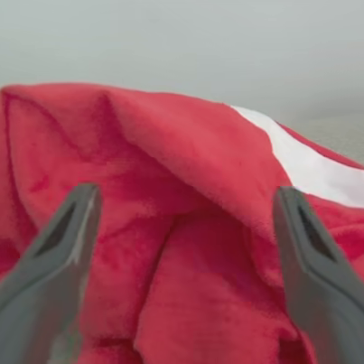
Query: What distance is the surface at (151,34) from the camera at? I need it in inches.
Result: About 19 in.
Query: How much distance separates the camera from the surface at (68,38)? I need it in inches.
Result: About 18 in.
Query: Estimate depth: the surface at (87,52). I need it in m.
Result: About 0.48 m.
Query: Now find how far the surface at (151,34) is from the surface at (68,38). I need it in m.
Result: About 0.09 m.
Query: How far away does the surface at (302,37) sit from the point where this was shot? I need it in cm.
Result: About 58 cm.
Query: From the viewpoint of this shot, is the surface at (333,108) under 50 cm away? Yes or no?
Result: No.
